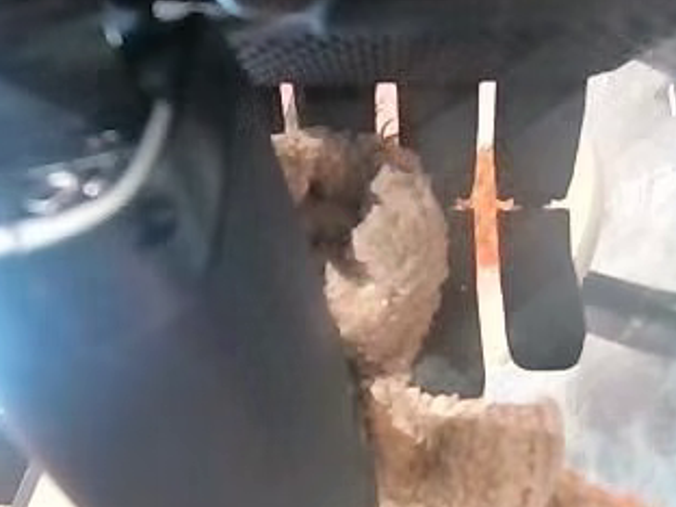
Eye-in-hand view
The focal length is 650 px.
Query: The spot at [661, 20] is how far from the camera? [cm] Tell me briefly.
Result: Looks like 6.2 cm.
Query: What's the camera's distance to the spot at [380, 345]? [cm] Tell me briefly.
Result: About 8.4 cm from the camera.
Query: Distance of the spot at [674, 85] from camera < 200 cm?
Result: yep
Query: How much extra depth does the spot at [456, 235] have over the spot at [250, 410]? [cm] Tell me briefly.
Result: Looks like 4.4 cm.
